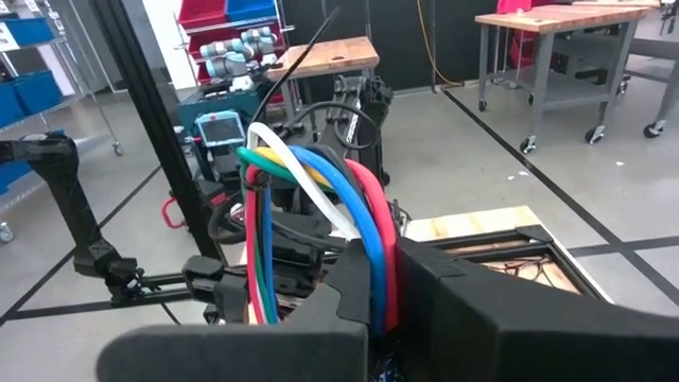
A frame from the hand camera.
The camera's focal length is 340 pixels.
> Which sits closer to the camera, pixel (166, 210) or pixel (346, 20), in this frame?
a: pixel (166, 210)
b: pixel (346, 20)
a
> Which sits closer to the camera, pixel (505, 96) or pixel (20, 327), in this frame?
a: pixel (505, 96)
b: pixel (20, 327)
b
> Which sits closer to the camera, pixel (570, 119) or pixel (82, 305), in this frame?
a: pixel (570, 119)
b: pixel (82, 305)
b
> Give the depth of pixel (56, 330) relative to the camera.
a: 1.03 m
b: 3.75 m
c: 1.96 m
c
